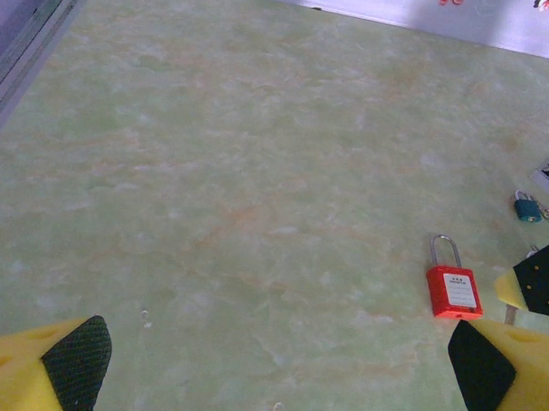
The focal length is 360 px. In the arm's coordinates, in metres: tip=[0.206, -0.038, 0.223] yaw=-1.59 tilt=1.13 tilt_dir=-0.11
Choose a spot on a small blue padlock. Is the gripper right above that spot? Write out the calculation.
Small blue padlock: at (528, 207)
Where the gripper would land: (228, 399)
Offset right in the picture ≈ 0.335 m
Offset up in the picture ≈ 0.213 m
Picture right, in the arm's axes = (cos(yaw), sin(yaw)) = (cos(-1.59), sin(-1.59)) = (-0.019, -1.000)
Picture up, in the arm's axes = (-sin(yaw), cos(yaw)) = (1.000, -0.019)
Move = offset right × picture right + offset up × picture up = 0.335 × (-0.019, -1.000) + 0.213 × (1.000, -0.019) = (0.207, -0.339) m
Target = tip + move = (0.206, -0.038) + (0.207, -0.339) = (0.413, -0.377) m
Length of the move = √(0.207² + (-0.339)²) = 0.397 m
Lined up (within 0.02 m)? 0.397 ≥ 0.02, so no
